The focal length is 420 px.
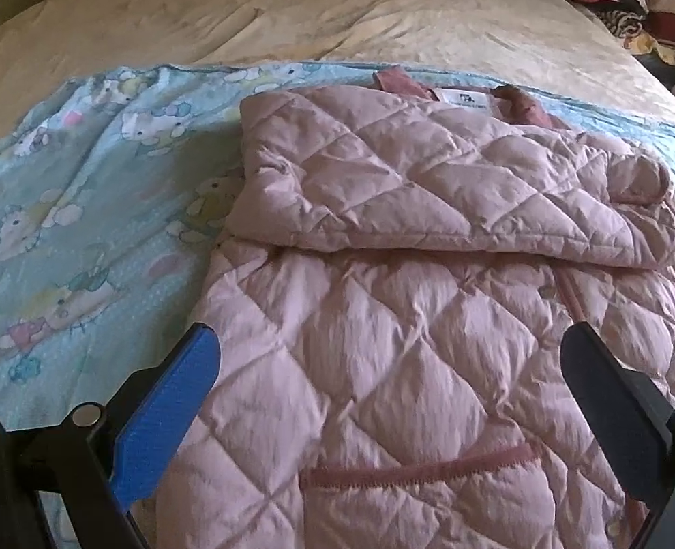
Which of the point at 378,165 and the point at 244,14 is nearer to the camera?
the point at 378,165

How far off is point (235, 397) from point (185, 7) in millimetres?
899

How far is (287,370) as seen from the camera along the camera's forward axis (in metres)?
0.25

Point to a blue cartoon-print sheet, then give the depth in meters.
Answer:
(48, 216), 0.354 meters

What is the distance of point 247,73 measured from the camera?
1.703 ft

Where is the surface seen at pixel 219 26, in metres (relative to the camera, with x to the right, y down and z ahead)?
(-0.241, -0.464, 0.686)

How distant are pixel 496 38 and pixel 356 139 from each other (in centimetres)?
66.7

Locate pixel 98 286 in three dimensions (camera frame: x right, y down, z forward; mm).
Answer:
(-197, 16, 307)

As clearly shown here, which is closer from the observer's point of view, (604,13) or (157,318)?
(157,318)

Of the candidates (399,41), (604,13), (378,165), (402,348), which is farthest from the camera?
(604,13)

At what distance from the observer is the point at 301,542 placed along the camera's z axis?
0.640ft

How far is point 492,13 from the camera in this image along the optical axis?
0.90m

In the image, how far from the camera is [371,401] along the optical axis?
244 mm

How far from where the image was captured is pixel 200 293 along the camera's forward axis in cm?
31.1

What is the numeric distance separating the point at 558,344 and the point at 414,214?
142mm

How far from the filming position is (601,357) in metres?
0.08

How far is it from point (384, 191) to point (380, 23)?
1.952 ft

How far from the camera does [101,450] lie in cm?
6.8
